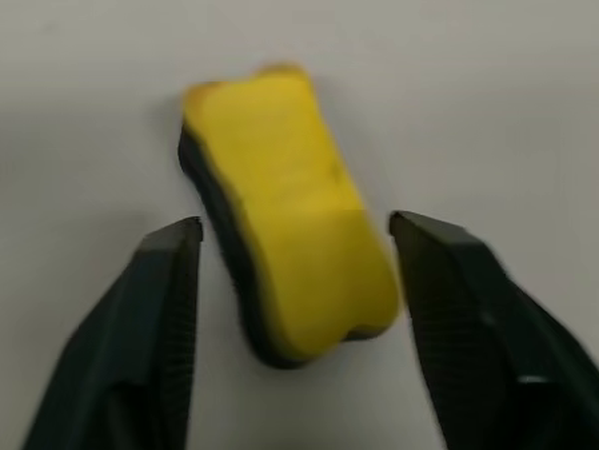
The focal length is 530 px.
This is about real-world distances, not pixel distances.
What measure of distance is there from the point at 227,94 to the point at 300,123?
0.02 metres

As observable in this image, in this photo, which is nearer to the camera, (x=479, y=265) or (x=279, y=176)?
(x=479, y=265)

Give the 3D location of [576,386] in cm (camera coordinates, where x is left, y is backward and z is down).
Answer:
(-3.4, -6.9, 2.0)

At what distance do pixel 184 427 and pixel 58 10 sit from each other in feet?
0.39

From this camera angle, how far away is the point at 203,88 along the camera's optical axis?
11.9 cm

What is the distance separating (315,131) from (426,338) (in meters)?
0.05

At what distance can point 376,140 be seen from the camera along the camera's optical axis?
14.7 centimetres

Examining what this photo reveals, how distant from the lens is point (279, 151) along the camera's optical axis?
0.387ft

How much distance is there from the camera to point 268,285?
110 millimetres

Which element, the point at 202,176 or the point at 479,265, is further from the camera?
the point at 202,176

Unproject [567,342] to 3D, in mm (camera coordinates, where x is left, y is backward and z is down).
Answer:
(-35, -73, 15)

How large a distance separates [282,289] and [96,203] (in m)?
0.05

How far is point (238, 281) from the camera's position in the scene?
125 mm

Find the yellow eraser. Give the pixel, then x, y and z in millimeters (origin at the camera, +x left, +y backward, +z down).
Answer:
(283, 223), at (4, -113, 0)

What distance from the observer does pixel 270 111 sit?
12.0 centimetres

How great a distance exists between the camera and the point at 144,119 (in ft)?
0.45

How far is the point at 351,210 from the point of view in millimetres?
121
